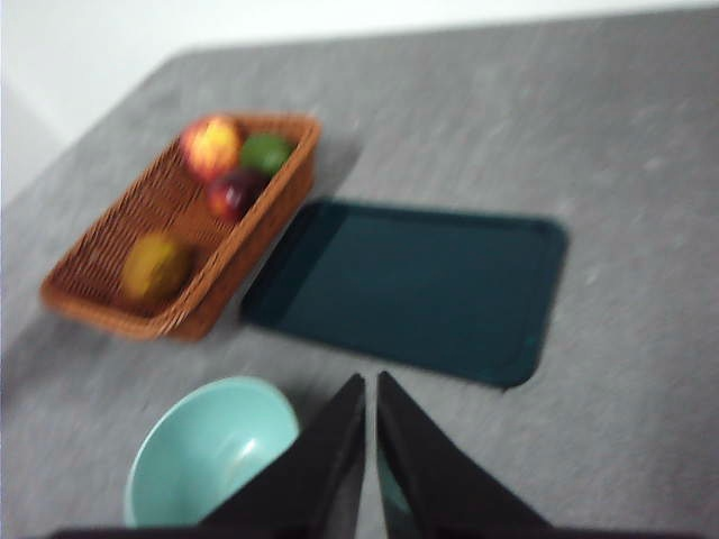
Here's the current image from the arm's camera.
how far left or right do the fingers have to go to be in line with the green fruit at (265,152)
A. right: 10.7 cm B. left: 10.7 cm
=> B
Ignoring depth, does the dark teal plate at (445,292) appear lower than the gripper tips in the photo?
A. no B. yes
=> A
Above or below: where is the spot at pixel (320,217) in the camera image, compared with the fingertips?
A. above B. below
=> A
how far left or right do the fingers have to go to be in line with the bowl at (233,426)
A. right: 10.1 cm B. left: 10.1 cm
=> B
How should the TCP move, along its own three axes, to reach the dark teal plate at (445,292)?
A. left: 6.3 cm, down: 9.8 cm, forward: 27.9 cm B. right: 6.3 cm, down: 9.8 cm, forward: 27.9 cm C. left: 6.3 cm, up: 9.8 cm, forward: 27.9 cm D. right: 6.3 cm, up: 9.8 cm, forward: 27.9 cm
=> B
